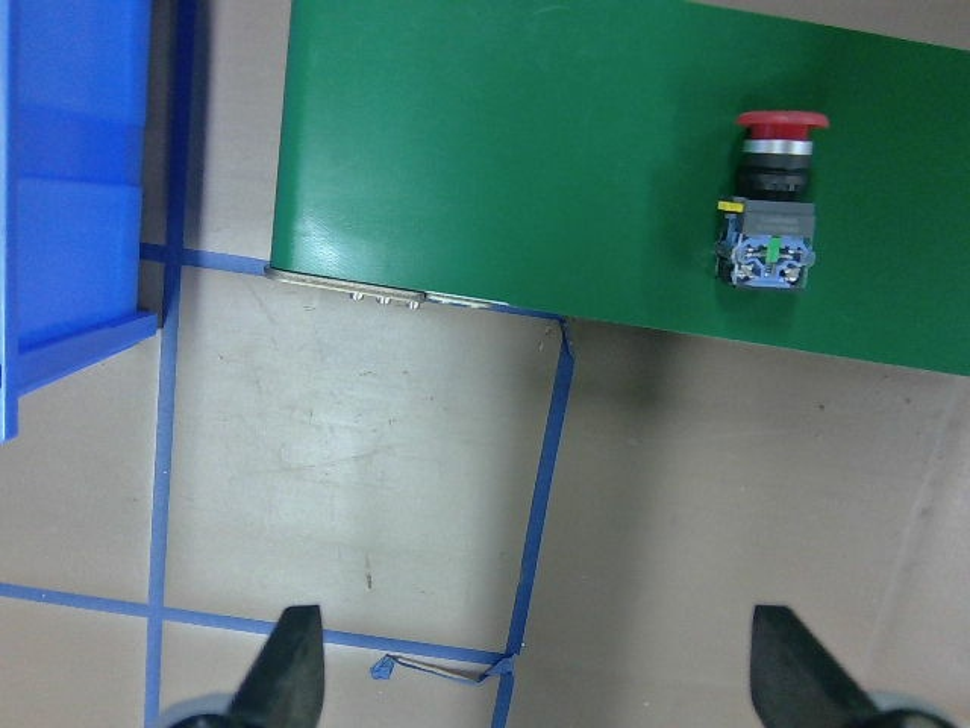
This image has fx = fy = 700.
Input: How far does the blue plastic bin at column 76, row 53 sit to either side of the jaws?
Output: Left 20.0cm.
Input: What's the approach distance from the fingertips to the blue plastic bin?
Output: About 17.6cm.
